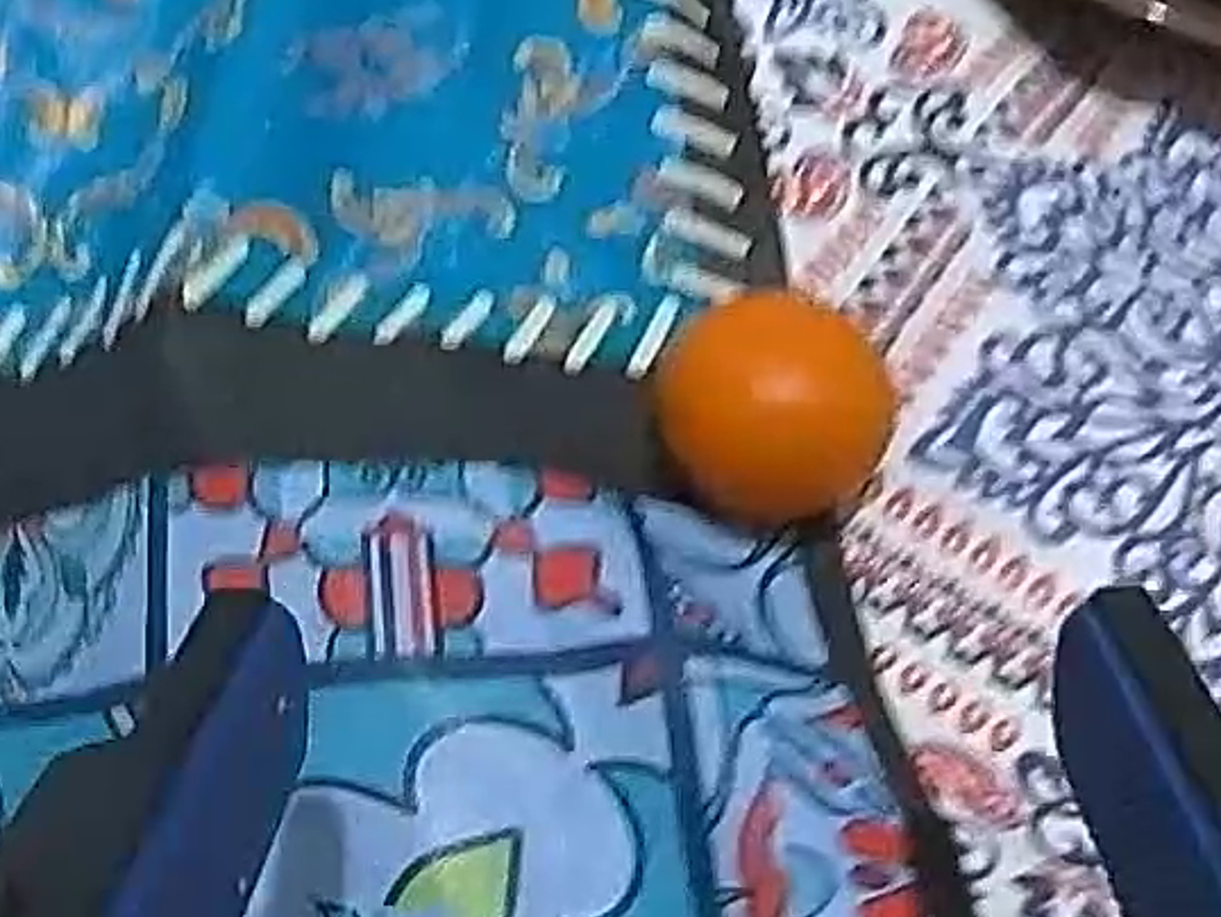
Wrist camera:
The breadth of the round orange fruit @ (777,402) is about 32 millimetres.
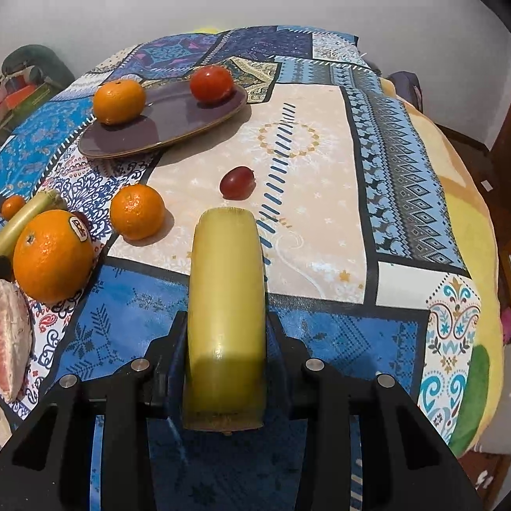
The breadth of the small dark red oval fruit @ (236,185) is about 25 millimetres.
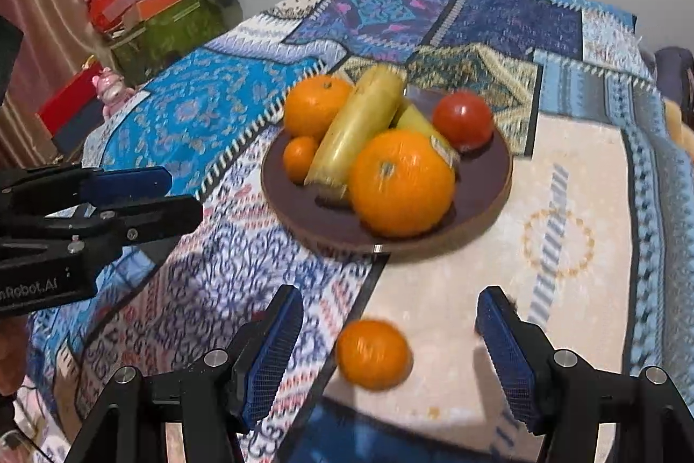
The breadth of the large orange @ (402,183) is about 57 millimetres.
